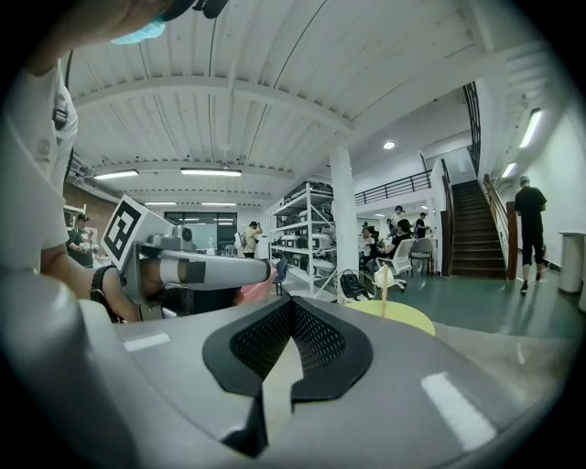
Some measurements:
Depth to pixel x=330, y=150, please. I need it in m.

2.03 m

Distance of pixel x=375, y=140 from the lens? I need it in m.

4.56 m

Need the farther of pixel x=282, y=243 and pixel x=222, y=210 from the camera.

pixel x=222, y=210

Find the real distance, not the image one, between pixel x=282, y=243 and pixel x=276, y=109. I need it in m.

2.32 m

I want to know how far pixel x=406, y=258 is from the camera. I need it in m.

1.77 m

Compare the depth of pixel x=276, y=109 and pixel x=195, y=215. Which is farther?

pixel x=195, y=215

